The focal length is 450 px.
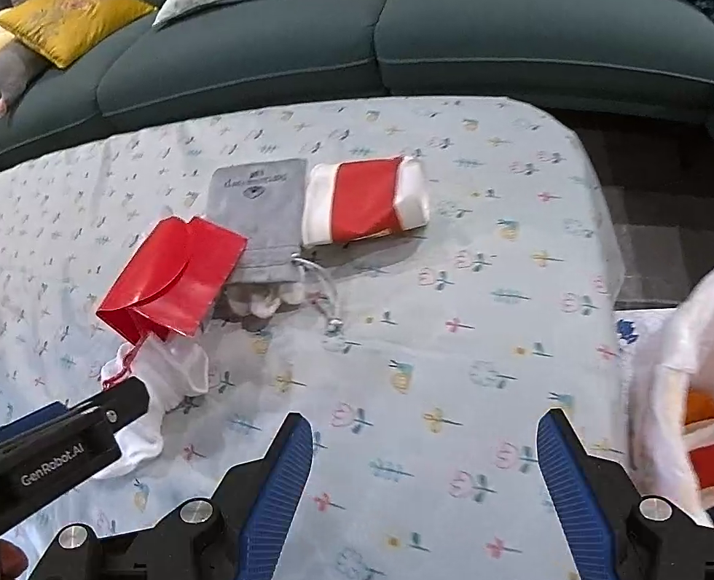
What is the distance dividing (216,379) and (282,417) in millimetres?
58

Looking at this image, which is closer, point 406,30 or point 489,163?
point 489,163

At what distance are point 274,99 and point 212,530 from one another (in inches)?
36.16

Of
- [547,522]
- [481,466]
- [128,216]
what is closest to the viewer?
[547,522]

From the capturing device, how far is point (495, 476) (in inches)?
8.67

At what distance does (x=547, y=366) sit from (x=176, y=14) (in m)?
1.119

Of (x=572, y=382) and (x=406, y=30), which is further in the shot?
(x=406, y=30)

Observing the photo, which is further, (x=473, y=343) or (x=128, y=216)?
(x=128, y=216)

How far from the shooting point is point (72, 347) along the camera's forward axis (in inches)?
13.43

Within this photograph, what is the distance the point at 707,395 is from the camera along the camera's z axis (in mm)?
336

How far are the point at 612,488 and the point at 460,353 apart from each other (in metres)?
0.189

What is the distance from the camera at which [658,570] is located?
5.2 cm

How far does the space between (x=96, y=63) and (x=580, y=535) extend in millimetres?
1350

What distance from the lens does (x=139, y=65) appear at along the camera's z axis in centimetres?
87.9

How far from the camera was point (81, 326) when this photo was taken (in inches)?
13.80

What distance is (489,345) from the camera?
265 millimetres

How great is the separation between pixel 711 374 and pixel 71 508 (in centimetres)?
55.5

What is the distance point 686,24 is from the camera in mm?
585

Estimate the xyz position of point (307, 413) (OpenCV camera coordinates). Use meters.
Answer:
(-0.031, 0.074, 0.265)

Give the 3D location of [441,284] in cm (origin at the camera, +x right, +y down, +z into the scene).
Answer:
(5.6, -0.4, 29.8)

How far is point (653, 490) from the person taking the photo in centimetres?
18.8

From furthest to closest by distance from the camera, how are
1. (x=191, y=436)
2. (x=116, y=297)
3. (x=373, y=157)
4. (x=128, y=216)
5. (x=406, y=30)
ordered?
(x=406, y=30)
(x=128, y=216)
(x=373, y=157)
(x=191, y=436)
(x=116, y=297)

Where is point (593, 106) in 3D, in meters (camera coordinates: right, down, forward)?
(0.463, -0.380, 0.770)
